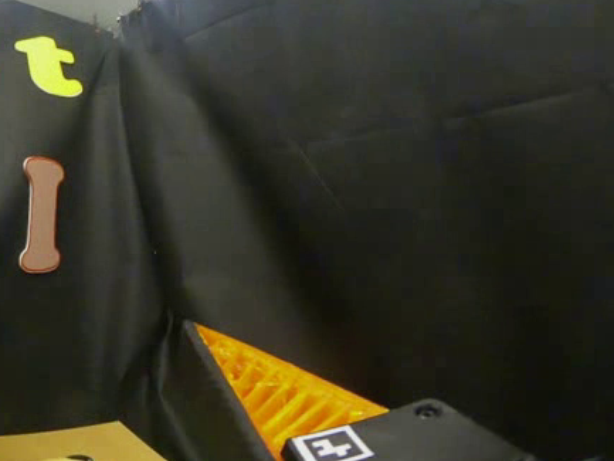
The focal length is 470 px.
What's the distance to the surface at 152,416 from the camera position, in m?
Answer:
1.142 metres
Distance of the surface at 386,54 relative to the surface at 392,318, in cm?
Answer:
56.5 centimetres
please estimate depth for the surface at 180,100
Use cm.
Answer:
113.1 centimetres
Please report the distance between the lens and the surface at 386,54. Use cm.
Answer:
83.9 centimetres
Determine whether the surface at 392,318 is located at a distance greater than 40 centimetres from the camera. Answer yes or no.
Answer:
Yes
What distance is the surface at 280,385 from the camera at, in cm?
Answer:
12.2 centimetres
